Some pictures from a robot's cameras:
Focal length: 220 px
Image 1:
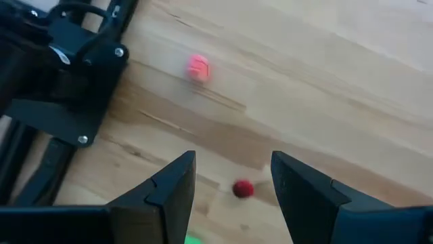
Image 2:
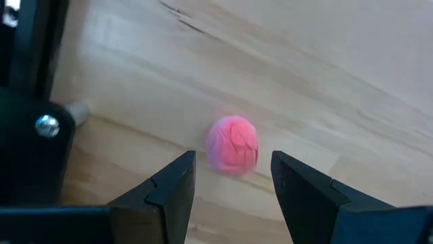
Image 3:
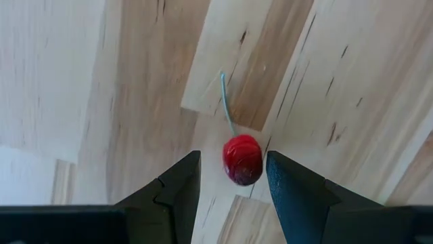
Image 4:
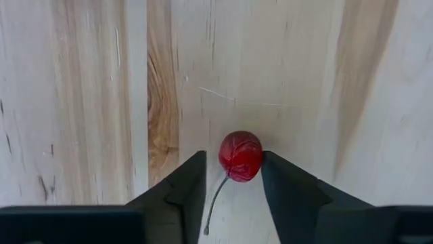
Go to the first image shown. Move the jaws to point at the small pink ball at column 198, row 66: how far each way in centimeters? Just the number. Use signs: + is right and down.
-3.5, -2.8
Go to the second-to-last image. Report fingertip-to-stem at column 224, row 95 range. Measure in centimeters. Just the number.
3.4
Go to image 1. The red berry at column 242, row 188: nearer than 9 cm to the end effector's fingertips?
no
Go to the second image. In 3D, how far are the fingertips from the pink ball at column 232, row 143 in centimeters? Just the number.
1.0
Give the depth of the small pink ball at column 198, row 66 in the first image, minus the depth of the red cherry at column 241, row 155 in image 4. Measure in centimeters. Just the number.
17.5
